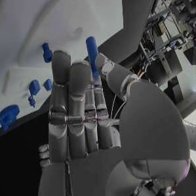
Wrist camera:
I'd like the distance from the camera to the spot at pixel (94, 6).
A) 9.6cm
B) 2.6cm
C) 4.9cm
A

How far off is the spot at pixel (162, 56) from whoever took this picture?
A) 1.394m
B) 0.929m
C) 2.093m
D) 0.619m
B

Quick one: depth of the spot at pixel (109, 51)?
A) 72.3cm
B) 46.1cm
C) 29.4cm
C

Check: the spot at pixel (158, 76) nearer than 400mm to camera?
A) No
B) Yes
A

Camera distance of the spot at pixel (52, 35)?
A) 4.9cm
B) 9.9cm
B

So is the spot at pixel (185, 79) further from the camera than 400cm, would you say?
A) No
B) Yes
A

